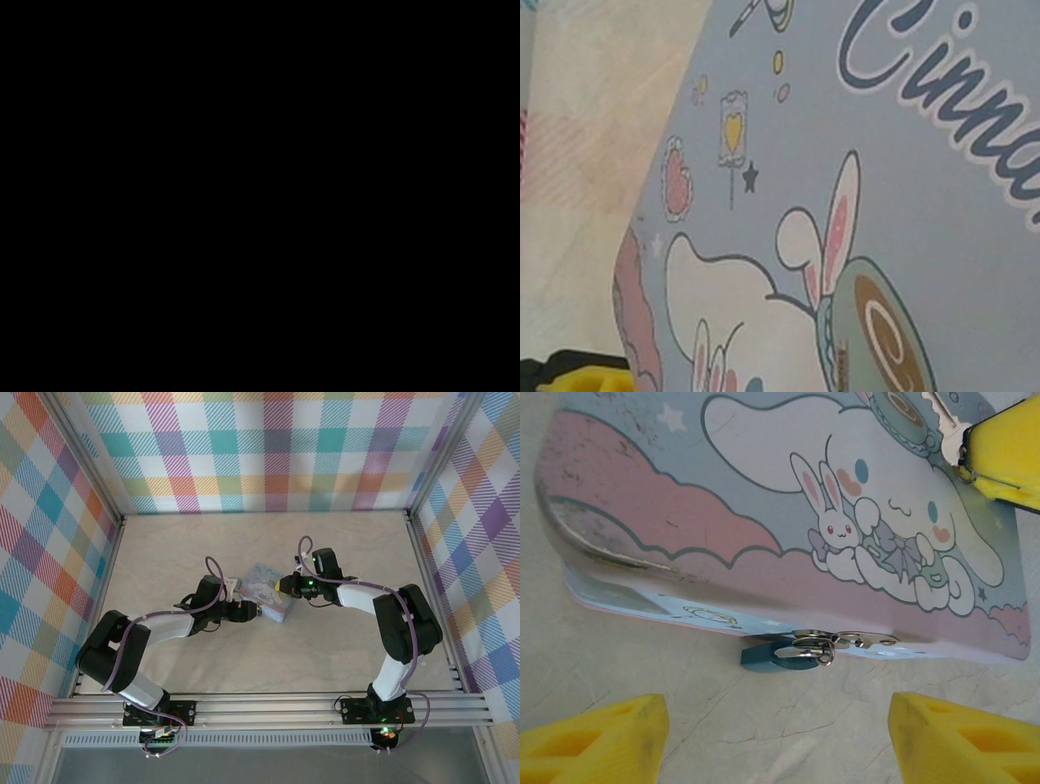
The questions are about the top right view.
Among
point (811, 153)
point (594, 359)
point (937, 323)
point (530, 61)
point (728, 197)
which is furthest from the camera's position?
point (530, 61)

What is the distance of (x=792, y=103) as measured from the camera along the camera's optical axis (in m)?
0.127

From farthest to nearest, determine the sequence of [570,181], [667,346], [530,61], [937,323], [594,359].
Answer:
1. [530,61]
2. [570,181]
3. [594,359]
4. [667,346]
5. [937,323]

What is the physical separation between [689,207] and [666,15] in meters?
0.246

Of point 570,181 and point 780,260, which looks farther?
point 570,181

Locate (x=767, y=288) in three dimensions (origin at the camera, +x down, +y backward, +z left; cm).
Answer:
(1.7, -13.0, 0.2)

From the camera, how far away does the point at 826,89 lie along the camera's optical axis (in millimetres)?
119

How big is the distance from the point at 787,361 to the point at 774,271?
1.6 cm

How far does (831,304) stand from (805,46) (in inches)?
1.72

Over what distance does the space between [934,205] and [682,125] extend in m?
0.085

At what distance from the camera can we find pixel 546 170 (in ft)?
1.850

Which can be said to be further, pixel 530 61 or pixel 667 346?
pixel 530 61

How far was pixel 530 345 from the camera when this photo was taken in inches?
22.39

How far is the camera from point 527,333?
57.6cm

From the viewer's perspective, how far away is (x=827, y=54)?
0.119 meters

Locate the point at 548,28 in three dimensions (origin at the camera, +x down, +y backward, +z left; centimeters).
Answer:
(-12.7, -58.6, 17.7)

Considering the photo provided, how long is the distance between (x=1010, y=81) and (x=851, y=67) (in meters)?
0.032

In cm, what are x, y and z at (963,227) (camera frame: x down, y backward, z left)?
(0.4, -9.0, -2.3)

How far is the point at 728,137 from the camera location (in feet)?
0.484

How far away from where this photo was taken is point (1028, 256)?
8.1 cm

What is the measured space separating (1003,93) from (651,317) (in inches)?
4.44

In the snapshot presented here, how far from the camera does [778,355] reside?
0.410ft

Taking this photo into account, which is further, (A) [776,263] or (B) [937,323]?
(A) [776,263]
